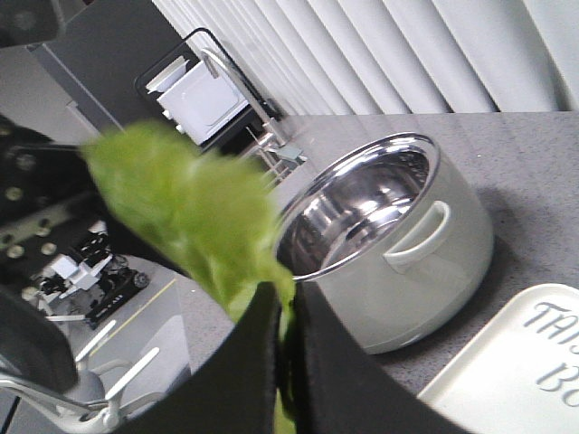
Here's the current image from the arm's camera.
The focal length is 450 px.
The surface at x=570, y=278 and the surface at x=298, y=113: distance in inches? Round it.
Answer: 45
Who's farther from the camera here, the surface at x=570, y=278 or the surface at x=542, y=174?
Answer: surface at x=542, y=174
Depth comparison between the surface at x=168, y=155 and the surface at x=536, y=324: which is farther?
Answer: surface at x=536, y=324
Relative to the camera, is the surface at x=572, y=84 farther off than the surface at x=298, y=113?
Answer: no
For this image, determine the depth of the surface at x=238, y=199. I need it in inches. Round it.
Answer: 5
